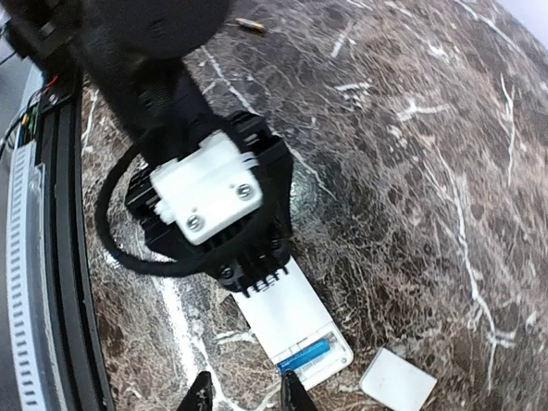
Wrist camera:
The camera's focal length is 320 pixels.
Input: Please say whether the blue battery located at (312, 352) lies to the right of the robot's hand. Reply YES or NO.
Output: YES
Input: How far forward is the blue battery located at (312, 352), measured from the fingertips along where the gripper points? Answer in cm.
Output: approximately 9.0 cm
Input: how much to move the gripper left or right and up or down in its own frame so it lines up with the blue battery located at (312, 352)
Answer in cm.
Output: right 4.8 cm; down 8.8 cm
